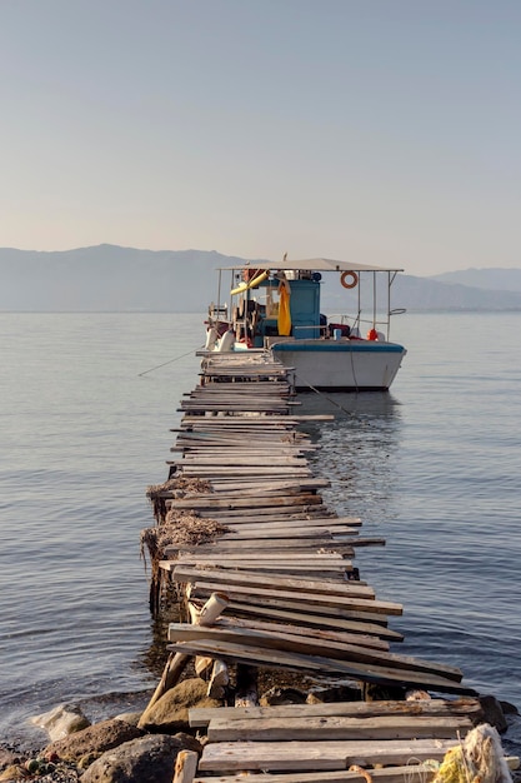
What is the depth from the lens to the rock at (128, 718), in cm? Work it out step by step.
Edge pixels: (114, 717), (137, 725)
Physical size across the line of sight ~ 23.6 cm
Apparent size = sqrt((137 - 114)**2 + (725 - 717)**2) = 24 px
Focal length ~ 970 px
Distance = focal length * physical size / apparent size = 970 * 23.6 / 24 = 953.8 cm
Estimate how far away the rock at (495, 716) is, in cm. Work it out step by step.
Edge pixels: (489, 694), (500, 733)
Physical size across the line of sight ~ 38.0 cm
Apparent size = sqrt((500 - 489)**2 + (733 - 694)**2) = 41 px
Distance = focal length * physical size / apparent size = 970 * 38.0 / 41 = 899.0 cm
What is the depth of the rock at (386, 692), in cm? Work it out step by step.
Edge pixels: (361, 691), (405, 696)
Physical size across the line of sight ~ 35.4 cm
Apparent size = sqrt((405 - 361)**2 + (696 - 691)**2) = 44 px
Distance = focal length * physical size / apparent size = 970 * 35.4 / 44 = 780.4 cm
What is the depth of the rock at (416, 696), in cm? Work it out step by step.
Edge pixels: (405, 695), (430, 695)
Physical size across the line of sight ~ 20.1 cm
Apparent size = 430 - 405 = 25 px
Distance = focal length * physical size / apparent size = 970 * 20.1 / 25 = 779.9 cm
